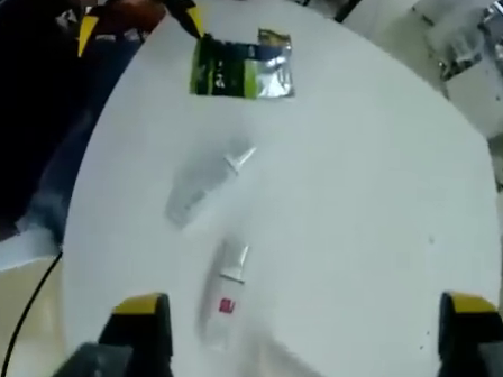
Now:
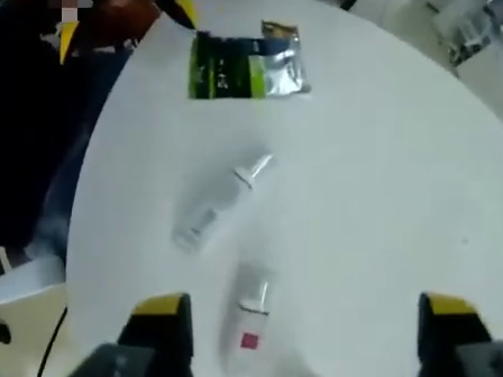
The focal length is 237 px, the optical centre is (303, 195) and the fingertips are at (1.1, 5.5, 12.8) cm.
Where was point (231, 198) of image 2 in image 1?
[220, 181]
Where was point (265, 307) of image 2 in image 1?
[242, 277]
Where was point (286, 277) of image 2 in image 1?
[264, 253]
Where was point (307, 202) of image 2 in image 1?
[285, 190]
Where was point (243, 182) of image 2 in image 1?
[231, 168]
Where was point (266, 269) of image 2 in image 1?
[246, 244]
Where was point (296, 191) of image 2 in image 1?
[276, 180]
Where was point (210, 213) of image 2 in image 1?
[200, 193]
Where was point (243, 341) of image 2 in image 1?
[220, 306]
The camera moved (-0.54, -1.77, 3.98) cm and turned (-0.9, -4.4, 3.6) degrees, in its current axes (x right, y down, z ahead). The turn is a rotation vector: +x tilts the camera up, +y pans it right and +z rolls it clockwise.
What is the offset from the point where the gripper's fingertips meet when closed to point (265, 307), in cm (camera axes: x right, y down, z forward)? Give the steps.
Match in image 1: (242, 277)
Lens distortion: too large to triangulate
Depth by eye ≈ 19.5 cm
Right of the camera ≈ -3.4 cm
Down from the camera ≈ 10.2 cm
From the fingertips = (right, down, depth) - fingertips = (-3.4, 10.2, 19.5) - (1.1, 5.5, 12.8) = (-4.5, 4.7, 6.7) cm
If I closed now, would that point be between the fingertips? no
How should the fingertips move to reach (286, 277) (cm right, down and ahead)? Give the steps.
Match in image 1: (264, 253)
Lens distortion: small
Corrected for the turn = (264, 253) rotated by (0.9, 4.4, -3.6) degrees = (286, 250)
Parallax in y = 250 - 277 = -27 px
Pixels from centre = 250 - 195 = 55 px
Depth = (focal length · move down - pixels from centre · move ahead) / parallax = (237 · (-1.77) - 55 · 3.98) / (-27) = (-419.49 - 218.9) / (-27) = -638.39 / (-27) = 23.6 cm
Right of the camera ≈ -1.7 cm
Down from the camera ≈ 8.5 cm
From the fingertips = (right, down, depth) - fingertips = (-1.7, 8.5, 23.6) - (1.1, 5.5, 12.8) = (-2.8, 3.0, 10.8) cm
If I closed now, would that point be between the fingertips? no
